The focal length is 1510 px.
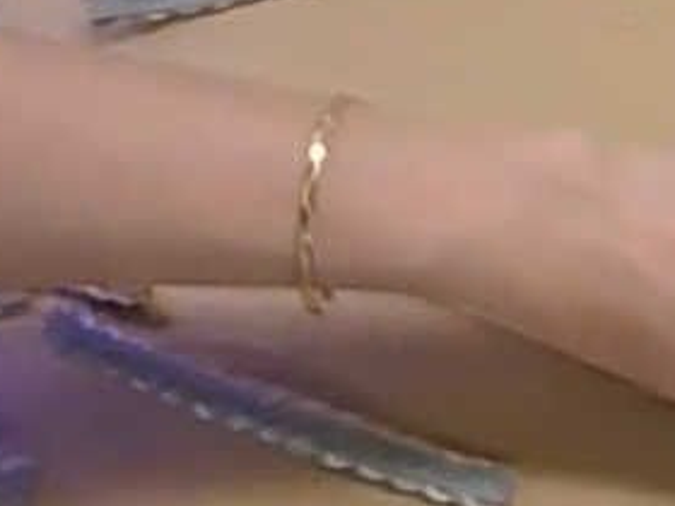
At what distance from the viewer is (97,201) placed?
12.99 inches

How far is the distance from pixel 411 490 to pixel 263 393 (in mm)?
46

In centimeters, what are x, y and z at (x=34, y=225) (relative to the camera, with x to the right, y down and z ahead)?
(-6.3, -0.6, 33.1)

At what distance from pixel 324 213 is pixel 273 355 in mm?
84

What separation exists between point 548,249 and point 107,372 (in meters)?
0.136

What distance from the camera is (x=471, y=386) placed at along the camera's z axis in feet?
1.303

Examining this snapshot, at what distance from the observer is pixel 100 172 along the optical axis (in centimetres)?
32.8

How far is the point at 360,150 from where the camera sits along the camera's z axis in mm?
338

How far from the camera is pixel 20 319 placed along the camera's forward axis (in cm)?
42.9

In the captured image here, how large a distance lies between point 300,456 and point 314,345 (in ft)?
0.099

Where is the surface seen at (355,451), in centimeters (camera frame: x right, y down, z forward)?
(0.5, 5.1, 39.5)

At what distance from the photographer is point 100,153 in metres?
0.328

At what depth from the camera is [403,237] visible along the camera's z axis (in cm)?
33.6

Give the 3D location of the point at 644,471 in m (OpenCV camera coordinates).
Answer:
(0.078, 0.056, 0.381)

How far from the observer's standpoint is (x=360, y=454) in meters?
0.395

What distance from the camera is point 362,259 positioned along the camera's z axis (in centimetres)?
33.6
